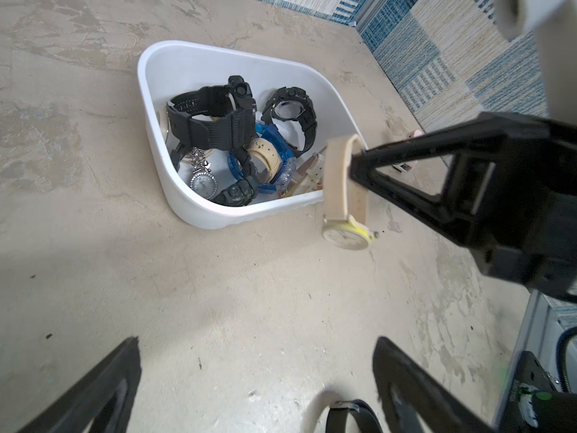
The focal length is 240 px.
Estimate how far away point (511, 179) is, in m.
0.12
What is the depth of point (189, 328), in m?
0.19
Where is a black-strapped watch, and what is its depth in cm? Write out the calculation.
Location: (290, 104)
Opposite edges: (273, 94), (314, 139)
Apparent size = sqrt((314 - 273)^2 + (139 - 94)^2) = 61 px
Actual size: about 7.5 cm
Depth = focal length * actual size / apparent size = 240 * 7.5 / 61 = 29.5 cm
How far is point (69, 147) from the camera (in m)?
0.20
